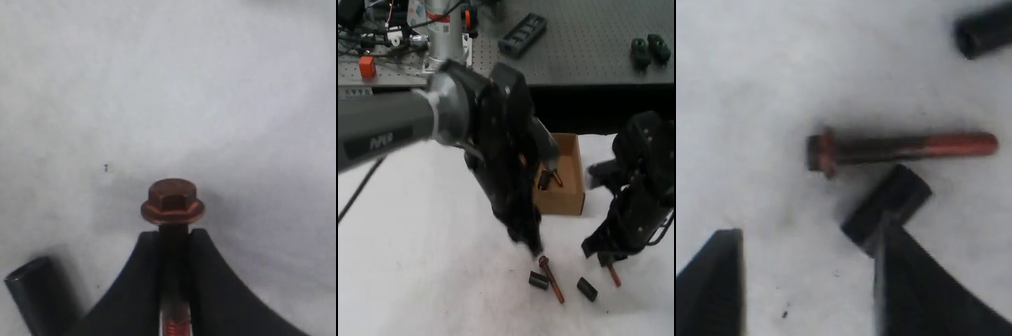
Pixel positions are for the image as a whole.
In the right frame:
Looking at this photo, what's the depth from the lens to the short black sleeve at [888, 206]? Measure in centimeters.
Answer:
20.3
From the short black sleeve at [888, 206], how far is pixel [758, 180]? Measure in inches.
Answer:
2.1
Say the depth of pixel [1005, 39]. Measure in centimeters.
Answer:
21.8
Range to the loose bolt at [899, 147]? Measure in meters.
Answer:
0.207
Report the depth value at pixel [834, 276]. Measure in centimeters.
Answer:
20.5
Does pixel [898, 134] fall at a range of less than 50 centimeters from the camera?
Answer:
Yes.
